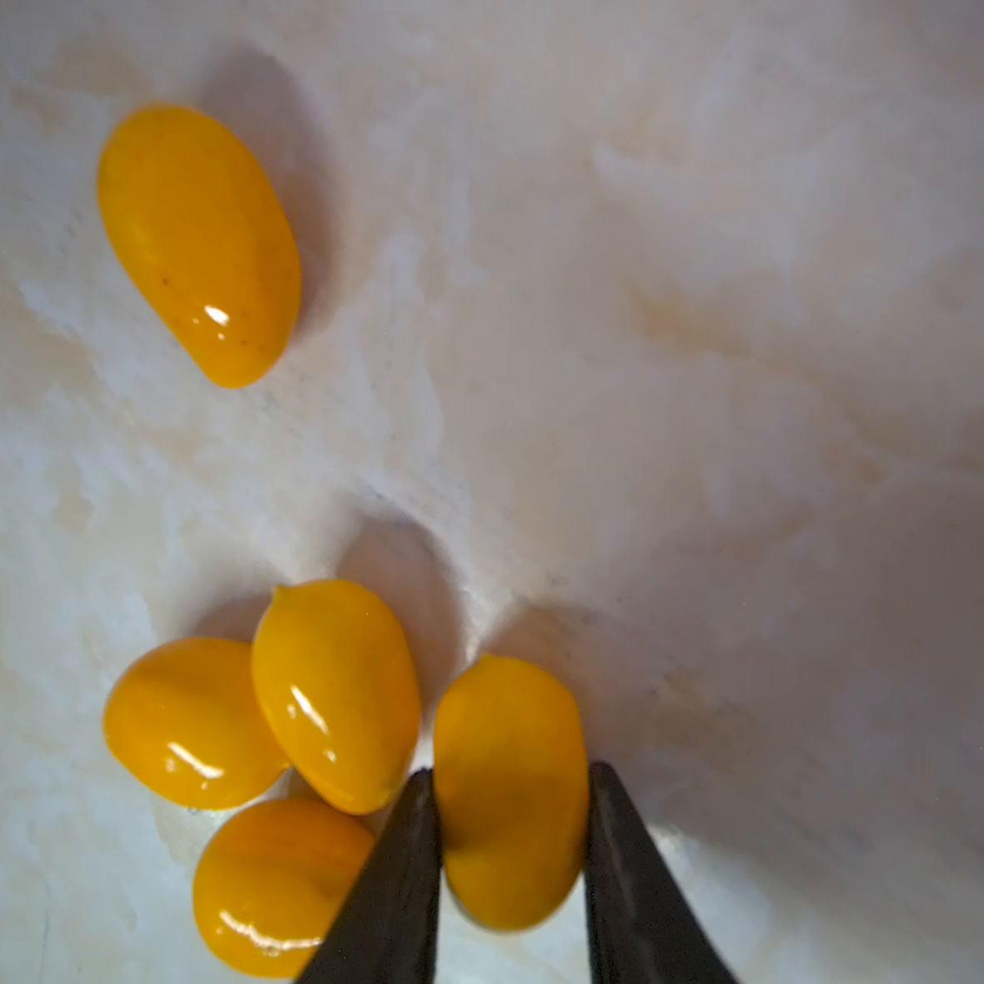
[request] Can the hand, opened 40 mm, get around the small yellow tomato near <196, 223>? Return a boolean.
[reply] True
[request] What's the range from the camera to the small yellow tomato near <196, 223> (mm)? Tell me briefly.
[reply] Close to 81 mm.
